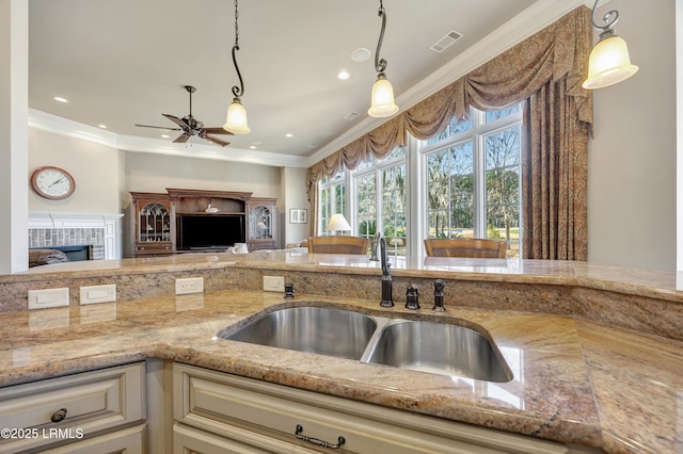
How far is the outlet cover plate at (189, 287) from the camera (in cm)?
137.8
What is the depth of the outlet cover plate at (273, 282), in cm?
140.0
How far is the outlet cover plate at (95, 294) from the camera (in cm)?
119.9
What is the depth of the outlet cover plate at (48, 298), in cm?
113.2
